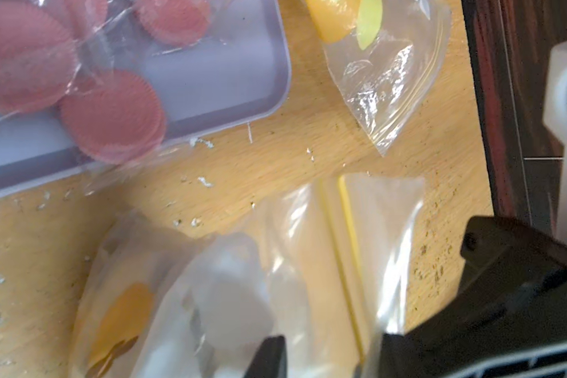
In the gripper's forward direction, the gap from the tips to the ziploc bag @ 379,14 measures 0.22 metres.
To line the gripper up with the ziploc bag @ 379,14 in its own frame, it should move 0.04 metres to the right and 0.04 metres up.
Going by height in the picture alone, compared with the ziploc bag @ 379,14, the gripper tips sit lower.
